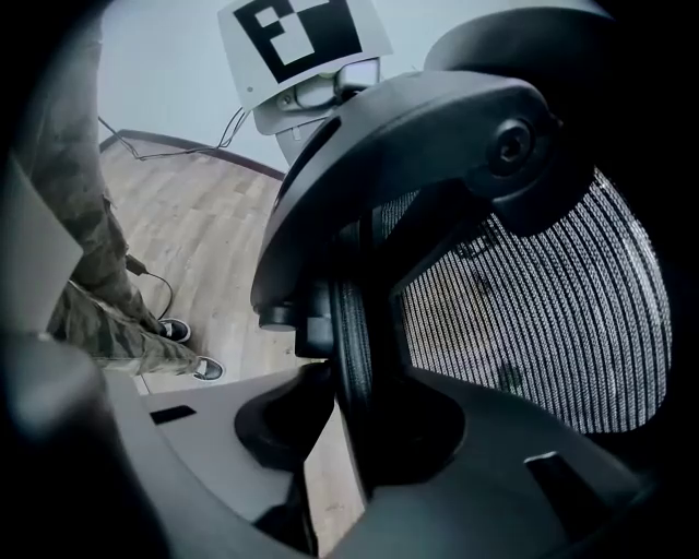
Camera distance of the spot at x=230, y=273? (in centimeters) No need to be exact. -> about 83 cm
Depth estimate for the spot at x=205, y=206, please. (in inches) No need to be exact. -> about 34 in
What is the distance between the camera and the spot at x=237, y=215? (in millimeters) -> about 1004 mm
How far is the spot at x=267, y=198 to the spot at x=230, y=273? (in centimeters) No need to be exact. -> about 77 cm
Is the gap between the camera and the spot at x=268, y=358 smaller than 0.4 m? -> no
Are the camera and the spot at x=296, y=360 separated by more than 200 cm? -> no
